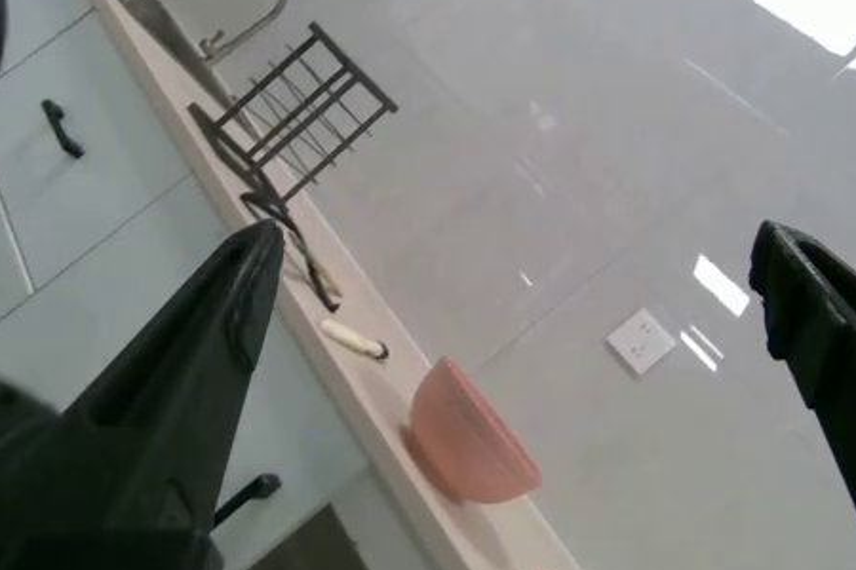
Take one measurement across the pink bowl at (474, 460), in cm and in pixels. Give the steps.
True span ≈ 12.2 cm
Endpoints: (417, 388), (506, 500)
Apparent span = √((506 - 417)² + (500 - 388)²) = 143 px
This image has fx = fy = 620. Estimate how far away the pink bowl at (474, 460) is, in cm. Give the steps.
Depth = focal length × true span / apparent span = 620 × 12.2 / 143 = 52.9 cm
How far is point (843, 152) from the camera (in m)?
1.118
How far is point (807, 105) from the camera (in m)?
1.172
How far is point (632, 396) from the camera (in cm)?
105.2
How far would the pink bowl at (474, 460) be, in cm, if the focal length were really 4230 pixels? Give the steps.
Depth = focal length × true span / apparent span = 4230 × 12.2 / 143 = 360.9 cm
